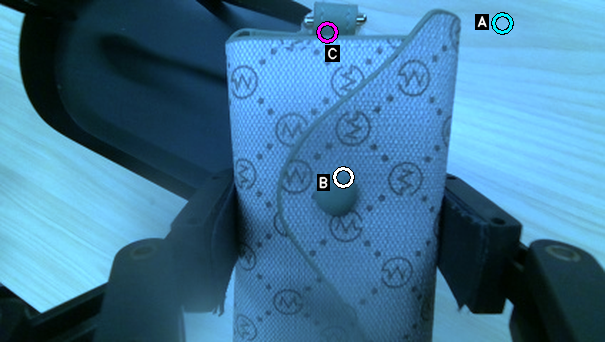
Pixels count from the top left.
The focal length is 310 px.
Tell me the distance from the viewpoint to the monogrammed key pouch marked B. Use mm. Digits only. 74
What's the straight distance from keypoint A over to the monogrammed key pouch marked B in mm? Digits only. 192
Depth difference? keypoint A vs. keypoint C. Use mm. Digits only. 116
